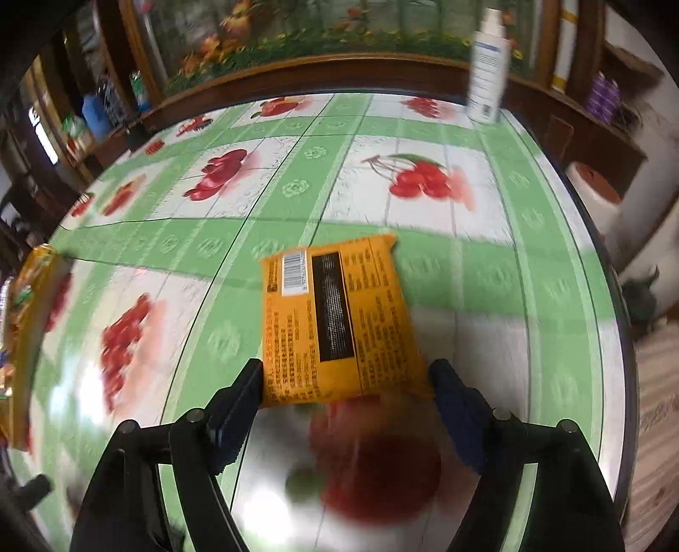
[request] how far is the counter seen at <487, 272> from the orange snack packet seen at <338, 318> in real life
[reply] 9.7cm.
[request] In the real world, how wide is the orange snack packet seen at <338, 318>?
[reply] 7.4cm.
